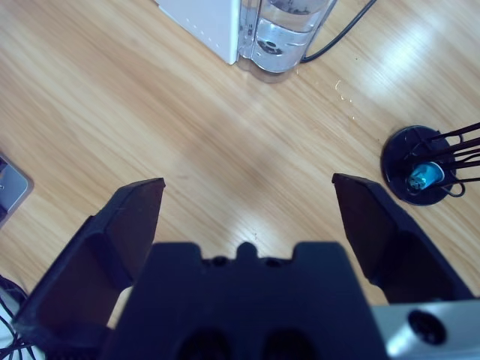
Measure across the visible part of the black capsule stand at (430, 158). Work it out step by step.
Actual size: about 10.5 cm
Endpoints: (429, 127), (433, 203)
Size in pixels = sqrt((433 - 429)^2 + (203 - 127)^2) = 76 px
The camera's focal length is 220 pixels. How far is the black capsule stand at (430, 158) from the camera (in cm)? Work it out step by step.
Distance = focal length * actual size / size in pixels = 220 * 10.5 / 76 = 30.4 cm
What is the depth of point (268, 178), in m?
0.290
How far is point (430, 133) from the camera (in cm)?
30.5
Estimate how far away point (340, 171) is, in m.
0.300
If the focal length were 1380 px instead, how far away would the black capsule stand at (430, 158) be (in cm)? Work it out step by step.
Distance = focal length * actual size / size in pixels = 1380 * 10.5 / 76 = 190.7 cm
